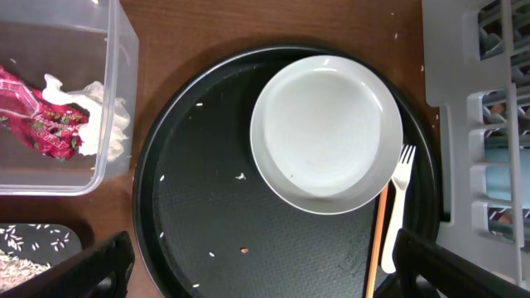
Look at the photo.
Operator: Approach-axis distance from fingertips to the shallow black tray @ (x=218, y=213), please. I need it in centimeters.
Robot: 17.7 cm more.
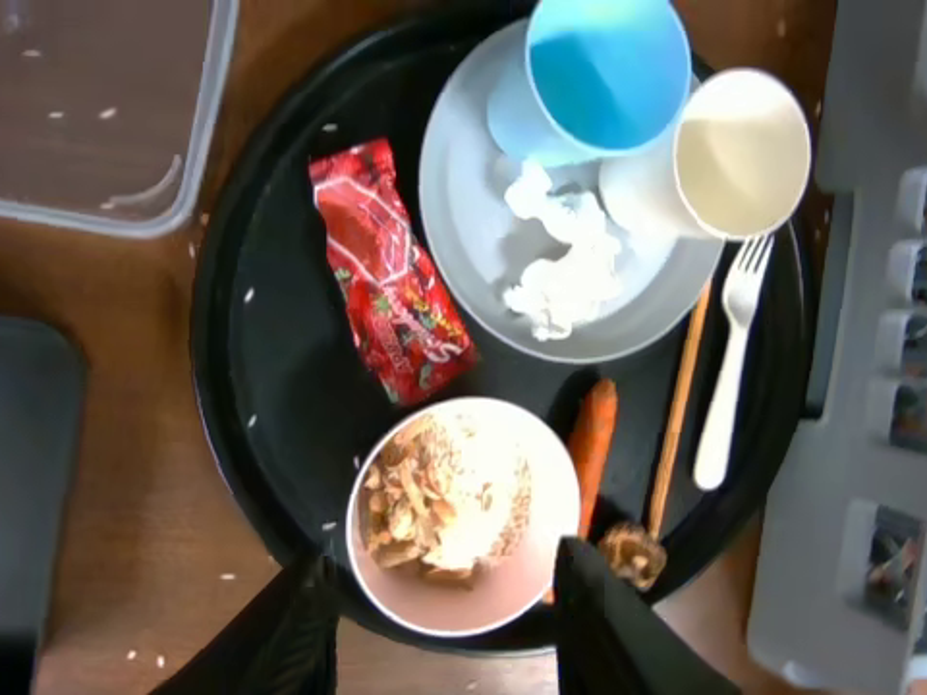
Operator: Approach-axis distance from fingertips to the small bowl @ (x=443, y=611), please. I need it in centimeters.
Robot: 15.4 cm more.
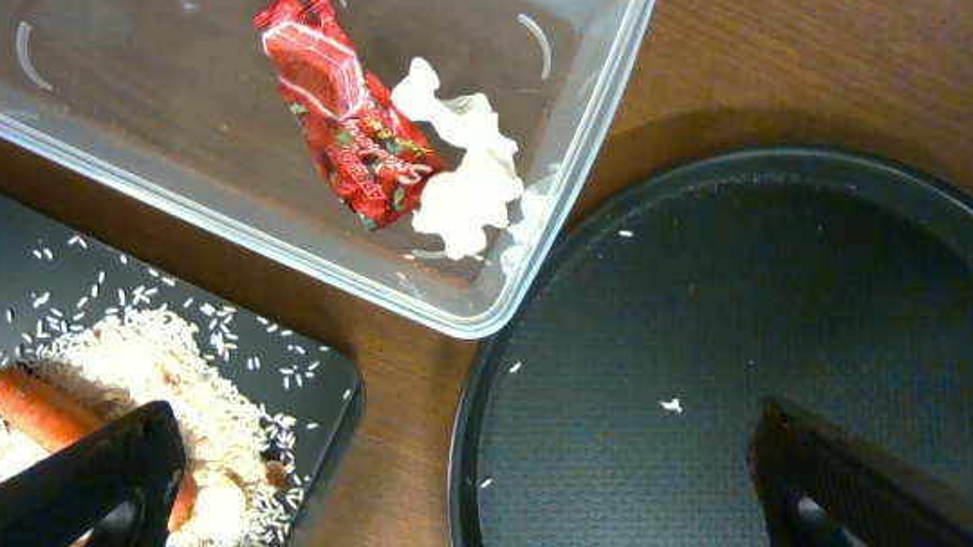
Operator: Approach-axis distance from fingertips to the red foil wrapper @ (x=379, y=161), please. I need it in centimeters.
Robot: 22.4 cm more.
